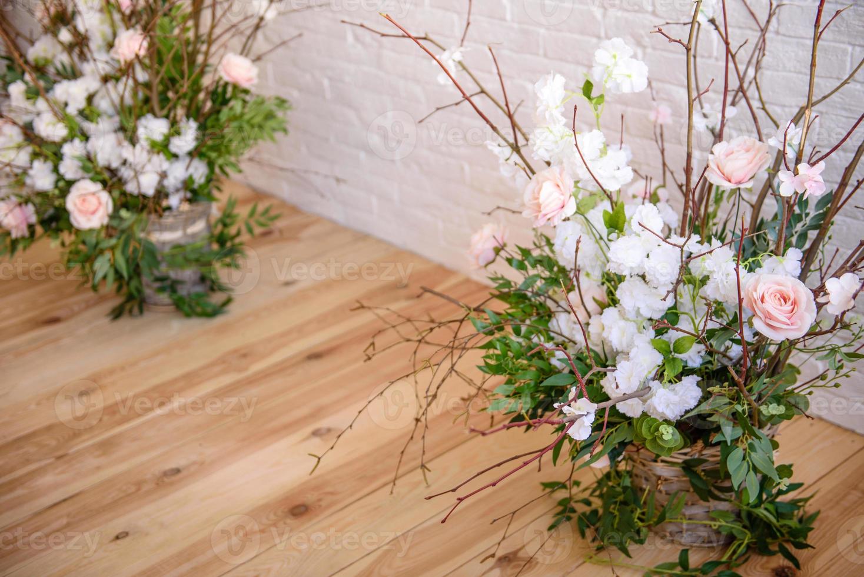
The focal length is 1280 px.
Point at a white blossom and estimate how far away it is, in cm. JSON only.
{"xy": [673, 398], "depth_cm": 156.7}
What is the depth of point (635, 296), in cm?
159.2
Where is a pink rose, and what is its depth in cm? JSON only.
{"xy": [779, 306], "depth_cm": 145.2}
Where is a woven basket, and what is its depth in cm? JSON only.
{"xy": [679, 482], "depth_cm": 171.6}
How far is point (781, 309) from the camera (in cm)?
145.1
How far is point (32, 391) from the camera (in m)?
2.300
